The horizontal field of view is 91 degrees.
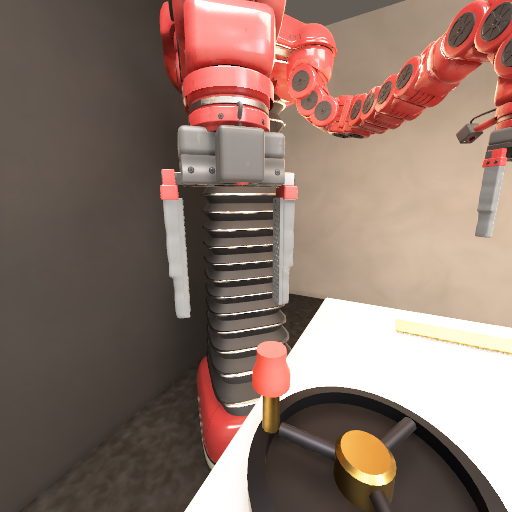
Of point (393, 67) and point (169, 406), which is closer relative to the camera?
point (169, 406)

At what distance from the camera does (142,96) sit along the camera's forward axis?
3.493 ft

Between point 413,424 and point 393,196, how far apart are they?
222.6 centimetres

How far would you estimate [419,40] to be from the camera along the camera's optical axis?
6.051 feet

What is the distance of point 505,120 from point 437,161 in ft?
6.447

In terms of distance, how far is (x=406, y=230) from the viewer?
6.921 feet

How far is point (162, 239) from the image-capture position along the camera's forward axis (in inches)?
48.45

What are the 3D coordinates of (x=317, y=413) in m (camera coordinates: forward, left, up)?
(0.265, -0.065, -0.166)

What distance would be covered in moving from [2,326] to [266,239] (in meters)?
0.878

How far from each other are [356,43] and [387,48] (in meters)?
0.248

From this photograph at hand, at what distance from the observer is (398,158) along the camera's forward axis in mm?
2040

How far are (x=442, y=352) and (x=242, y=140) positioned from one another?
1.435 feet

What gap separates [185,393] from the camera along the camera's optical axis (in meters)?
1.308

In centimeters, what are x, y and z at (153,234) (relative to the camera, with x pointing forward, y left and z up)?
(118.0, 48.0, 10.1)

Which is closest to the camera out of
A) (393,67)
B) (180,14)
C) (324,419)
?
(180,14)

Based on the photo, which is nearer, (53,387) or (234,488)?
(234,488)

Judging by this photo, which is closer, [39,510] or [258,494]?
[258,494]

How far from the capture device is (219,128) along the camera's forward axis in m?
0.163

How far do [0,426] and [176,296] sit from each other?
1003 mm

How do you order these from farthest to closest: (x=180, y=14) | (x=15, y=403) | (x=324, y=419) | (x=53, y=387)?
(x=53, y=387)
(x=15, y=403)
(x=324, y=419)
(x=180, y=14)

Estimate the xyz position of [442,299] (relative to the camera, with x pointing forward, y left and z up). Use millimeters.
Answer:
(2084, -1543, -360)

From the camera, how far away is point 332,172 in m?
2.291

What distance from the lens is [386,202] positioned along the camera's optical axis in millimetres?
2138
